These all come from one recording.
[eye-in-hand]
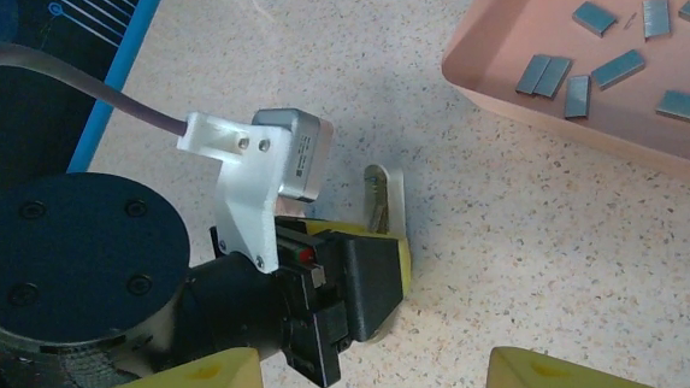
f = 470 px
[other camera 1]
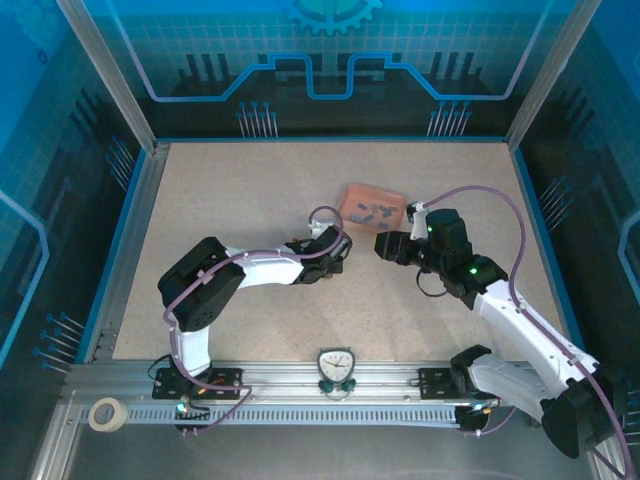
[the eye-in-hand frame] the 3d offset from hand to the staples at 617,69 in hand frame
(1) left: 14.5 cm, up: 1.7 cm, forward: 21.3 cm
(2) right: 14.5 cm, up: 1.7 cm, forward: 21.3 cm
2
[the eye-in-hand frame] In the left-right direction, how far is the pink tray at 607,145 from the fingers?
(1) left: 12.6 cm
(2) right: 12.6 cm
2
